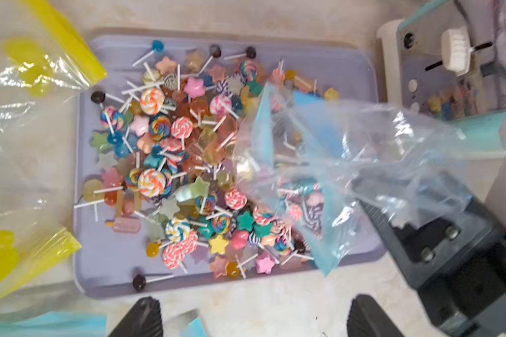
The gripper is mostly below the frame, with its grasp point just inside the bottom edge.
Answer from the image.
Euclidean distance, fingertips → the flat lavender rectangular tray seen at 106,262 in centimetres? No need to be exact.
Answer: My estimate: 30 centimeters.
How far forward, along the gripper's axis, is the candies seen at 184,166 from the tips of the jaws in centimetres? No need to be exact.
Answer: The candies seen at 184,166 are 24 centimeters ahead.
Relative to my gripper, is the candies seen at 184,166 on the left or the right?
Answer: Should be left.
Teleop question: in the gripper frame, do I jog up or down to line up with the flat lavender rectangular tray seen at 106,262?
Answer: Move down.
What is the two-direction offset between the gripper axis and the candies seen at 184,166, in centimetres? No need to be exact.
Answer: Move 7 centimeters left and 10 centimeters down.
